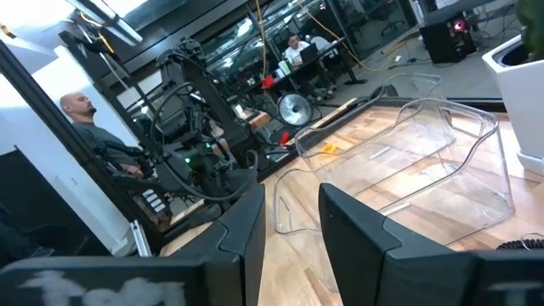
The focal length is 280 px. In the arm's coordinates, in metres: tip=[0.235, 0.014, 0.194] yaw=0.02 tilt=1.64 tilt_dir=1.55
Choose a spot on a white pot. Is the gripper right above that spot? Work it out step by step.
White pot: pixel (520, 77)
Spot straight below the gripper: below the image
Error right in the image: about 0.208 m
Error up in the image: about 0.165 m
Image right, in the arm's axes = (cos(yaw), sin(yaw)) = (cos(0.02), sin(0.02)) = (1.000, 0.020)
Image up, in the arm's axes = (-sin(yaw), cos(yaw)) = (-0.020, 1.000)
Move = error right * image right + error up * image up = 0.208 * (1.000, 0.020) + 0.165 * (-0.020, 1.000) = (0.205, 0.169) m
Target = tip + move = (0.235, 0.014) + (0.205, 0.169) = (0.440, 0.183) m
Distance to move = sqrt(0.205^2 + 0.169^2) = 0.266 m
Lined up (within 0.02 m)? 0.266 >= 0.02, so no
